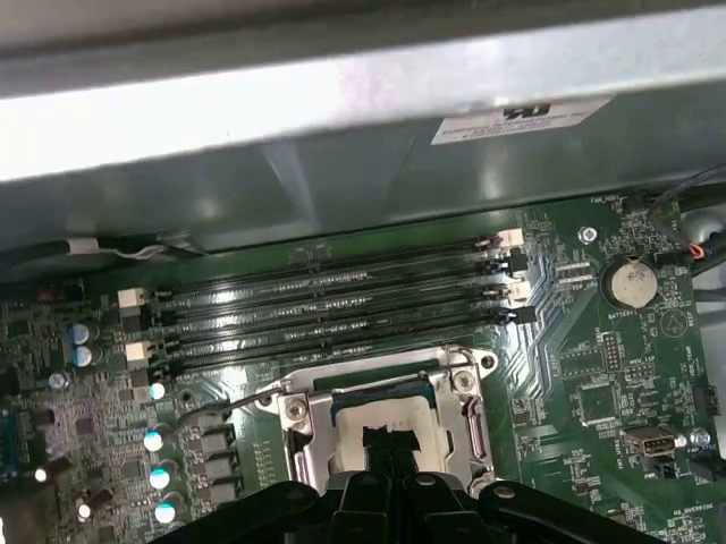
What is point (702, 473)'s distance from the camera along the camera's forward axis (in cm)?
19.1

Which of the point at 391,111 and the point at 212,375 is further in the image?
the point at 212,375

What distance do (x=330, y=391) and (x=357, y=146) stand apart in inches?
4.88

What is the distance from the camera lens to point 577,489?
0.192 metres

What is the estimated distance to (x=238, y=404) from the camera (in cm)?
18.6

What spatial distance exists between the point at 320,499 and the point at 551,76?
101 millimetres

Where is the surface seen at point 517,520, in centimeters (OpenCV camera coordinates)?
(3.5, 5.5, 10.1)

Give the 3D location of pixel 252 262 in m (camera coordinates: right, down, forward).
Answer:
(-0.046, -0.006, 0.188)

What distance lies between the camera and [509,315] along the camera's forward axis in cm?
18.2

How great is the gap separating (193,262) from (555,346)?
15.8 centimetres

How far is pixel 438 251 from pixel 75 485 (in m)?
0.180

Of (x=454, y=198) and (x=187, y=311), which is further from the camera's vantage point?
(x=187, y=311)

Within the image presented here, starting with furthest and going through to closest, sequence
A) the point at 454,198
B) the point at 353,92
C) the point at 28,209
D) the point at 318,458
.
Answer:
1. the point at 318,458
2. the point at 454,198
3. the point at 28,209
4. the point at 353,92

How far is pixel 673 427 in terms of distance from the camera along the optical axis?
19.2 cm

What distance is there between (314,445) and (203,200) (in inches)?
4.43

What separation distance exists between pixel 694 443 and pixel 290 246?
0.195 m

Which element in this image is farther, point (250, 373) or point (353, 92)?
point (250, 373)

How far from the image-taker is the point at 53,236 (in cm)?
13.1

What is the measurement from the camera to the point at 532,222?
19.4cm

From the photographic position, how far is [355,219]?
16.8 centimetres

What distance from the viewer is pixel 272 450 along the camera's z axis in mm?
187

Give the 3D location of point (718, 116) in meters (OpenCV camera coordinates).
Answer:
(0.081, -0.037, 0.101)

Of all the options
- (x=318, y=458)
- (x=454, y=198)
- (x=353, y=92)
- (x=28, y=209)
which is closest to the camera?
(x=353, y=92)
